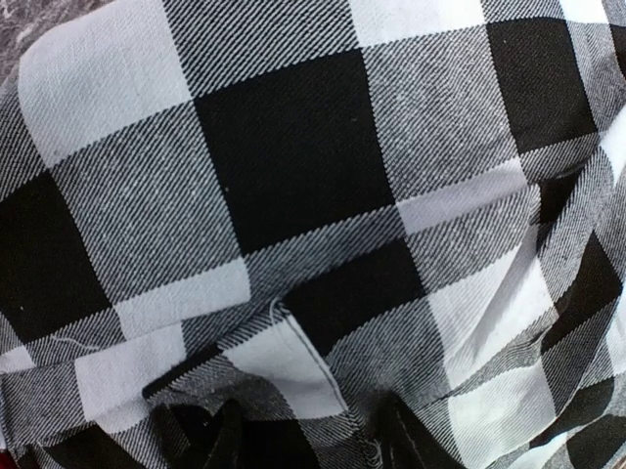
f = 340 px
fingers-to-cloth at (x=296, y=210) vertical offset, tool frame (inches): up 2.5
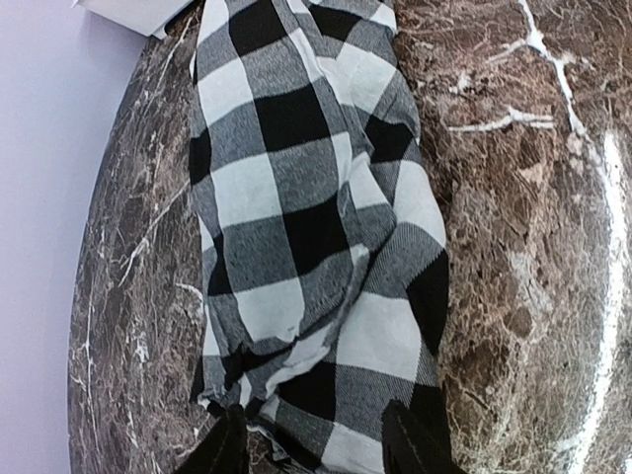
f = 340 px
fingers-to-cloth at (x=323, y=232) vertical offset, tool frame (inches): up 0.5
